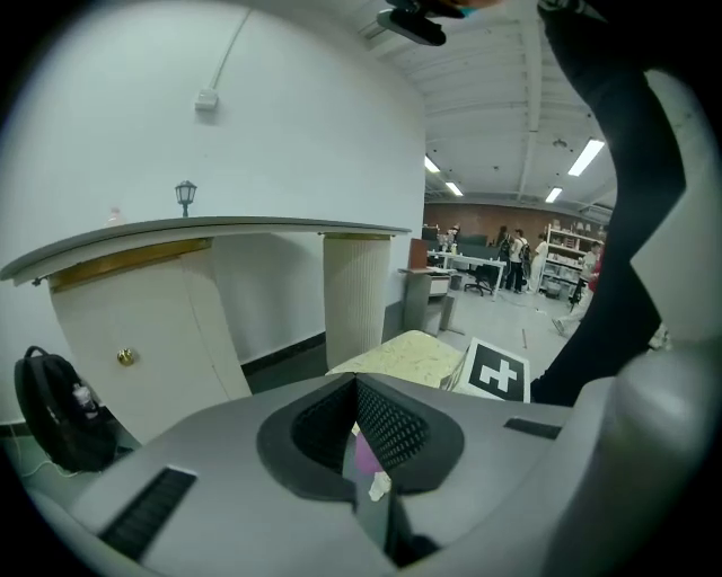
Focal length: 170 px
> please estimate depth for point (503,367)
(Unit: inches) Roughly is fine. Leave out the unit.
4
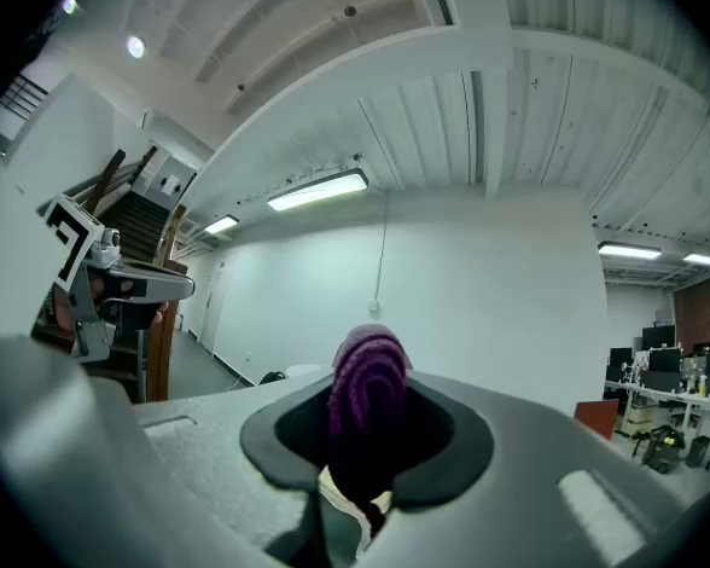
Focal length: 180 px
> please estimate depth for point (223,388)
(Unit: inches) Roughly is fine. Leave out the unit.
73
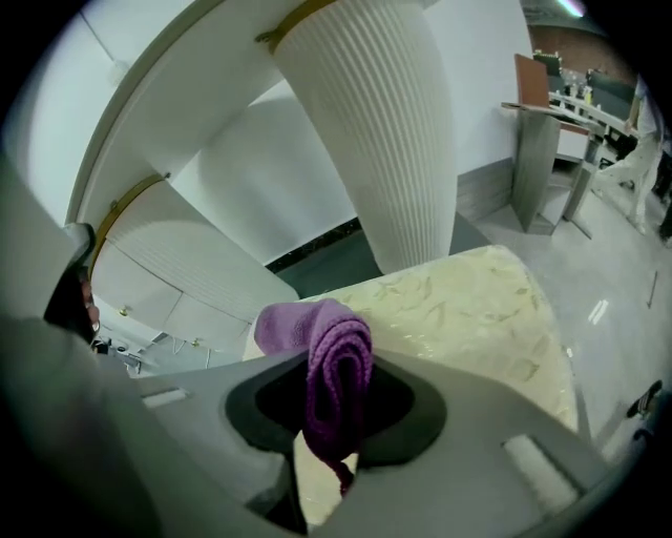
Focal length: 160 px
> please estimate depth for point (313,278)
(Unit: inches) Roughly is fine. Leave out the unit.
31
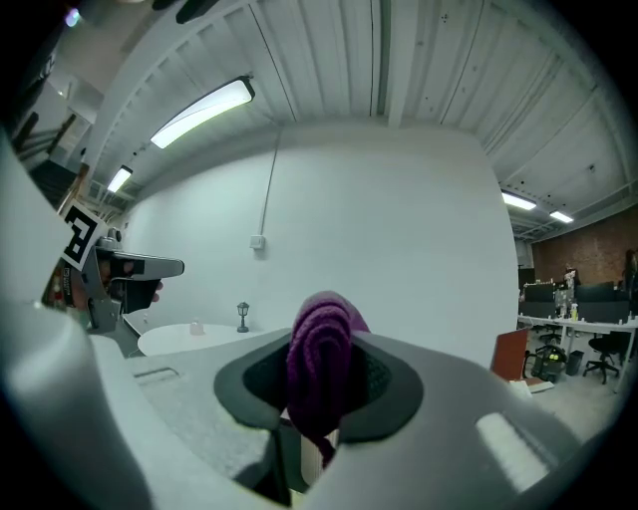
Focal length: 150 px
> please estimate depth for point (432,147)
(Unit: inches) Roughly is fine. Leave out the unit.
35
